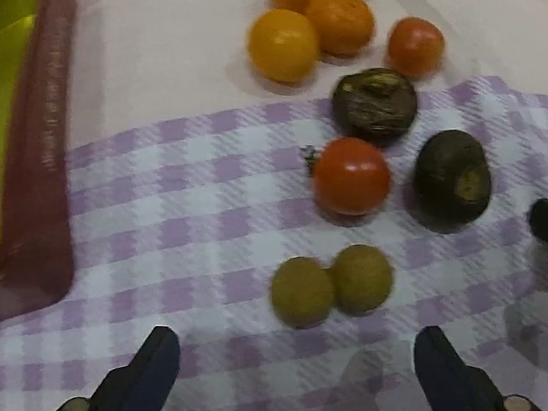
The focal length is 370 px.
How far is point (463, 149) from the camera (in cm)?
14.0
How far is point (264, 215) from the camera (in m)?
0.15
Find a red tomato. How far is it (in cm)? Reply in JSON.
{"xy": [352, 175], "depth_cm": 13.5}
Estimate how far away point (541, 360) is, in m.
0.14
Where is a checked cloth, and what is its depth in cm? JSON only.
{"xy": [193, 209], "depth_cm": 15.4}
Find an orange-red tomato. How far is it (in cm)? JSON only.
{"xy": [414, 47], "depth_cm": 16.7}
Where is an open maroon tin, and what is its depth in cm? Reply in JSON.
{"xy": [51, 161], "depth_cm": 14.0}
